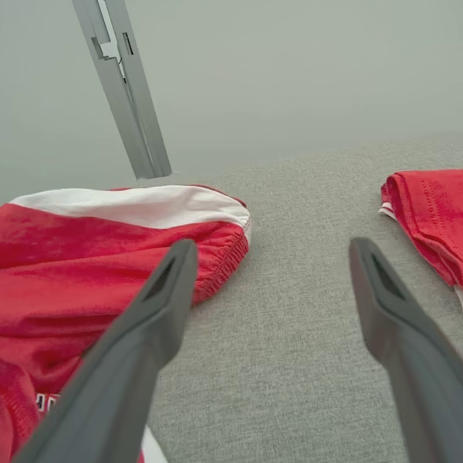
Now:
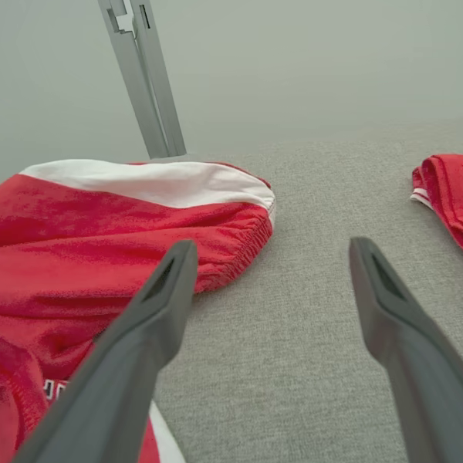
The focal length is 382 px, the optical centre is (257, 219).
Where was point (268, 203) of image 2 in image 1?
[243, 221]
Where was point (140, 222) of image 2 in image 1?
[123, 244]
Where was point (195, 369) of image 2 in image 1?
[177, 379]
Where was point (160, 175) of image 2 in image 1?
[141, 199]
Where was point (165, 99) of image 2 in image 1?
[150, 122]
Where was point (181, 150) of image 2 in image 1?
[167, 171]
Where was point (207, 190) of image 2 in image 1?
[187, 211]
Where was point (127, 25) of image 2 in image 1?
[111, 52]
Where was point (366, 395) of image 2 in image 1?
[334, 396]
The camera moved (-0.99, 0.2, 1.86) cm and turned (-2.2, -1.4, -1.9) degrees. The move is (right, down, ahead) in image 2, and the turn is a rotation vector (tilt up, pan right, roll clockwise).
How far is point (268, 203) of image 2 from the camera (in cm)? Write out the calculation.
Same point in image 1: (243, 221)
Lens distortion: small
With the camera's turn undone = (243, 221) rotated by (2.2, 1.4, 1.9) degrees = (253, 206)
Parallax in x = 253 − 268 = -15 px
Pixels from centre = 253 − 257 = -4 px
Depth = (focal length × move right − pixels from centre × move ahead) ÷ parallax = (382 × (-0.99) − (-4) × 1.86) ÷ (-15) = (-378.18 − (-7.44)) ÷ (-15) = -370.74 ÷ (-15) = 24.7 cm
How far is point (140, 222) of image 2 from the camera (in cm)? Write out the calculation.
Same point in image 1: (123, 244)
Lens distortion: small
With the camera's turn undone = (123, 244) rotated by (2.2, 1.4, 1.9) degrees = (133, 225)
Parallax in x = 133 − 140 = -7 px, too small to triangulate
Depth ≈ 23.1 cm
